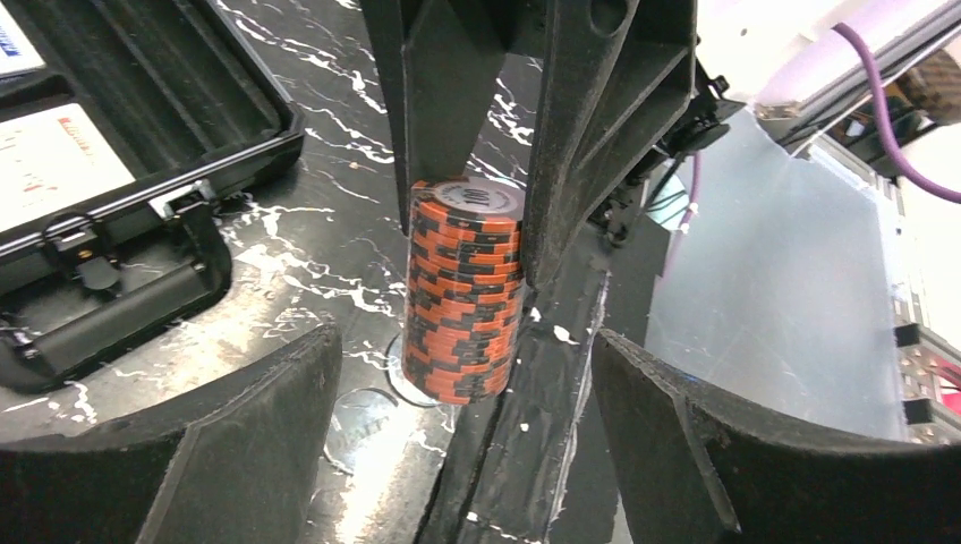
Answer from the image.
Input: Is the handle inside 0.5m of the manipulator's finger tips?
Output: Yes.
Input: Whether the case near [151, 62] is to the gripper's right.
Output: No.
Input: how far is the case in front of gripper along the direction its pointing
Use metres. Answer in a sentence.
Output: To be level with the case, the gripper must still advance 0.260m.
